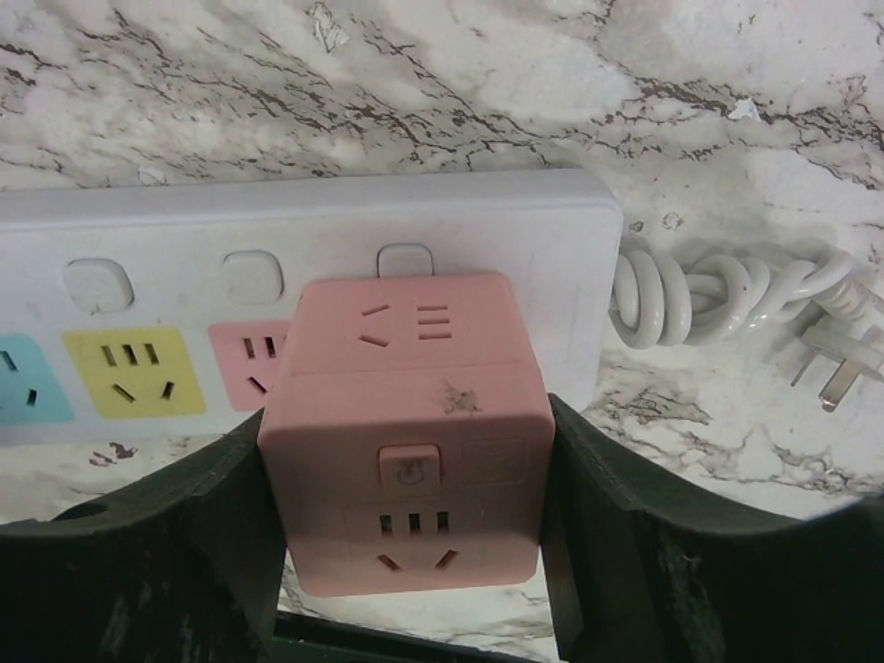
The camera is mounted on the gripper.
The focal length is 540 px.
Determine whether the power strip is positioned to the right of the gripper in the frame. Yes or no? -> no
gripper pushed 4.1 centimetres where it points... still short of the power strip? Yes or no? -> no
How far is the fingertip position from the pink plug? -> 4.4 centimetres
